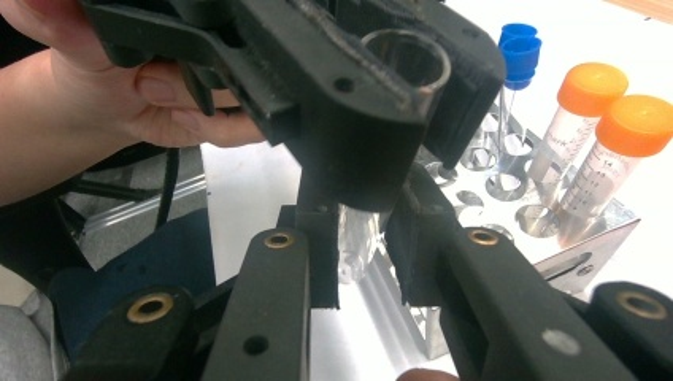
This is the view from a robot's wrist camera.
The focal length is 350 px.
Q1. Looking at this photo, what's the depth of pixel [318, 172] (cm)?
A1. 6.7 cm

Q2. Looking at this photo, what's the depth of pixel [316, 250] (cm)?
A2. 7.8 cm

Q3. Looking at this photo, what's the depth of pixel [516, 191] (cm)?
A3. 17.0 cm

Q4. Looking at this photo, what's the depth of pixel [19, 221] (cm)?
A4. 32.2 cm

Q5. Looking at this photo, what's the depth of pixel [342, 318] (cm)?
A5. 22.1 cm

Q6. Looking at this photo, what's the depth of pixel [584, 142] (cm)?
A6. 13.9 cm

